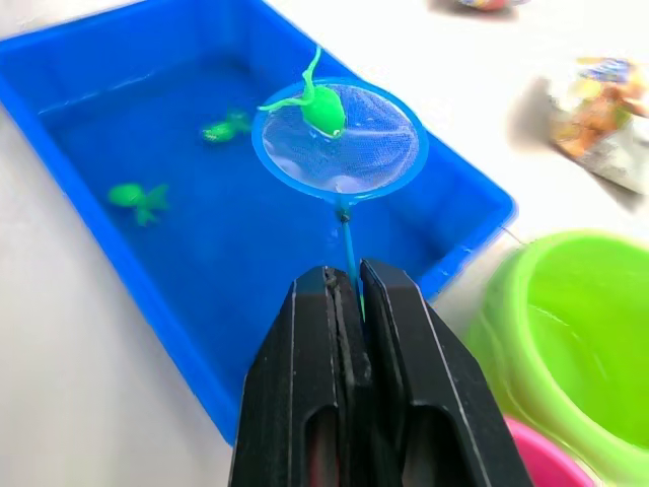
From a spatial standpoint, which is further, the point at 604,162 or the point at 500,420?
the point at 604,162

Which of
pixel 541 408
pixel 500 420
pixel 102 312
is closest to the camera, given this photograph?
pixel 500 420

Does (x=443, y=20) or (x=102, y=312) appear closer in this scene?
(x=102, y=312)

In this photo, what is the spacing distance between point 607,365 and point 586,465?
108 millimetres

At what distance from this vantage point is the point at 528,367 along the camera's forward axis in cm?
16.7

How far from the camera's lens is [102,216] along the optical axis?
212 mm

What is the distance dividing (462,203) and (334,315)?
8.28 inches

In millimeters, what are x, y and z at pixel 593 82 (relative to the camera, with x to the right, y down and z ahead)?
(257, -150, 375)

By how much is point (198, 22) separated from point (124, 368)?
0.887 feet

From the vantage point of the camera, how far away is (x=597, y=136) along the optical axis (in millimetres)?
380

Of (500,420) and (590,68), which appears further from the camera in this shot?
(590,68)

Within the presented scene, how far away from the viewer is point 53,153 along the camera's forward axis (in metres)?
0.232

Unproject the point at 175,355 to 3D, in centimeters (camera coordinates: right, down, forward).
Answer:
(-6.5, 5.0, 17.4)

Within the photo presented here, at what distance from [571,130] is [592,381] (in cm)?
25.1

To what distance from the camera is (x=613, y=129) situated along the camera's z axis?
14.81 inches

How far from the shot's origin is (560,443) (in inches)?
6.41

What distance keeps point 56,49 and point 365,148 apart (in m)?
0.248

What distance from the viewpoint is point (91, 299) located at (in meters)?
0.251

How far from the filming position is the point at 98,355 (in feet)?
0.769

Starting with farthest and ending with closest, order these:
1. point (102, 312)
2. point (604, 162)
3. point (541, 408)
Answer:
point (604, 162) → point (102, 312) → point (541, 408)

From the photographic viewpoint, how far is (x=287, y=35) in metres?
0.315

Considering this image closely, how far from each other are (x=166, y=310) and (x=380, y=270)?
138 millimetres

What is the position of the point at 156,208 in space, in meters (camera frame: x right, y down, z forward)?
(-0.115, -0.022, 0.272)
